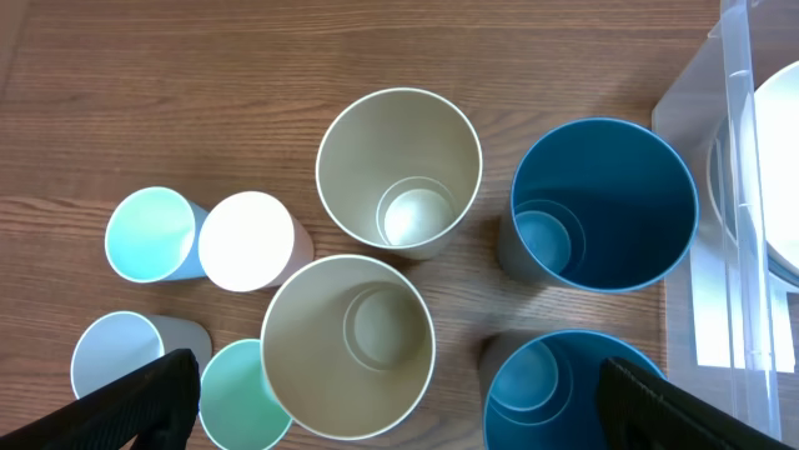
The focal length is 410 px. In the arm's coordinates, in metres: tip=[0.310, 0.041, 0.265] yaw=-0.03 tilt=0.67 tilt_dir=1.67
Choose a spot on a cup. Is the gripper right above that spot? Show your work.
Cup: pixel (401, 154)
Where the gripper would land: (431, 326)
Error right in the image: about -0.019 m
Error up in the image: about 0.130 m
Image right, in the arm's axes = (cos(yaw), sin(yaw)) = (cos(-0.03), sin(-0.03)) = (1.000, -0.030)
Image up, in the arm's axes = (-sin(yaw), cos(yaw)) = (0.030, 1.000)
Move = error right * image right + error up * image up = -0.019 * (1.000, -0.030) + 0.130 * (0.030, 1.000) = (-0.015, 0.131) m
Goal = tip + move = (0.310, 0.041) + (-0.015, 0.131) = (0.295, 0.172) m
Distance to move = sqrt((-0.015)^2 + 0.131^2) = 0.132 m
Lined up (within 0.02 m)? 0.132 >= 0.02, so no
